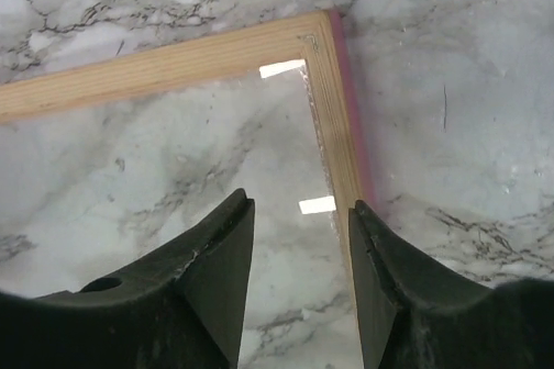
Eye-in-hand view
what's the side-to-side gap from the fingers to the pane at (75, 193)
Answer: Left by 14.0 centimetres
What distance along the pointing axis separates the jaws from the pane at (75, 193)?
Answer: 6.8 centimetres
